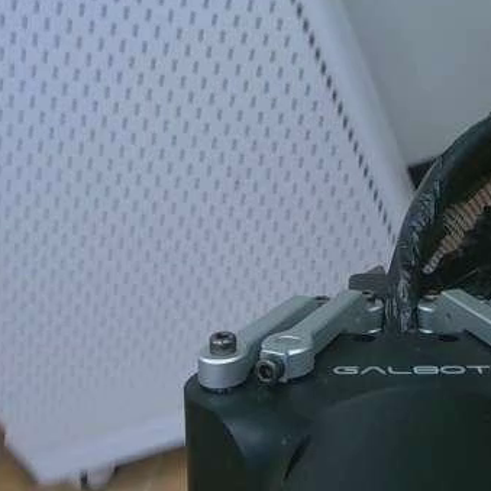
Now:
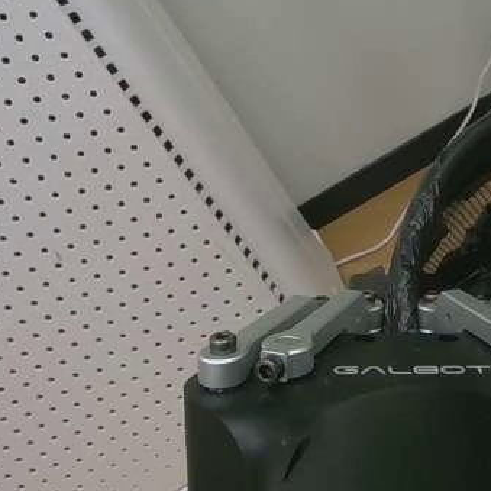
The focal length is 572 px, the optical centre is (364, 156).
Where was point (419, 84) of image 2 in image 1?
out of view
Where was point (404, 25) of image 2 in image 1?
out of view
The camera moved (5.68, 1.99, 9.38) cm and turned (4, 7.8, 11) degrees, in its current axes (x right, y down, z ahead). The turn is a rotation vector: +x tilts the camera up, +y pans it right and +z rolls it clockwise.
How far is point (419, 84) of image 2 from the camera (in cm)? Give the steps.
Same point in image 1: out of view, so can't triangulate
Estimated depth ~ 101.3 cm
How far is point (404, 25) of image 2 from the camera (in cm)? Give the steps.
Same point in image 1: out of view, so can't triangulate
Estimated depth ~ 97.1 cm
